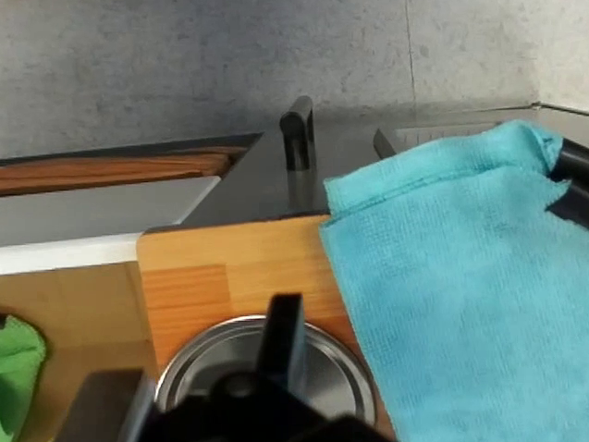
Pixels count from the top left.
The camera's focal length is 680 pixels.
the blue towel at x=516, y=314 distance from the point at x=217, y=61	63.5 centimetres
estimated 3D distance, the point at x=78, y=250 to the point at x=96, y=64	59.2 centimetres
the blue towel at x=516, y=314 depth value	30.6 centimetres
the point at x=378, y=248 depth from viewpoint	30.3 centimetres
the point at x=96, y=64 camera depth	87.1 centimetres
